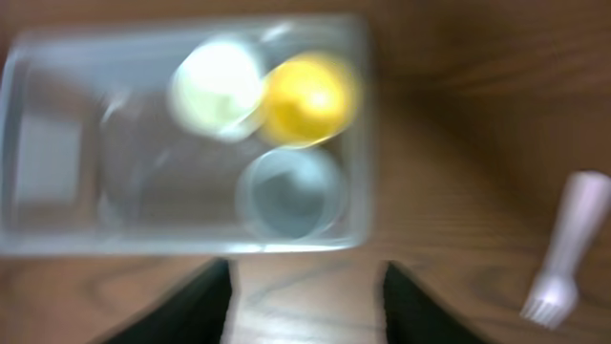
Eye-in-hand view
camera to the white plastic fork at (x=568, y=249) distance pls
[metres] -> 0.303 m.
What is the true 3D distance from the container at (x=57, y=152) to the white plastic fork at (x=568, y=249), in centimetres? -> 57.6 cm.
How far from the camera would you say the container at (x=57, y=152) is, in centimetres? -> 37.5 cm.
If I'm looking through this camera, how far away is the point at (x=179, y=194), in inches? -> 13.9 in.
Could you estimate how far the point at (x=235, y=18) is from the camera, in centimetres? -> 36.7 cm.
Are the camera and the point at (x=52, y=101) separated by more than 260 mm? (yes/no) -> Yes.
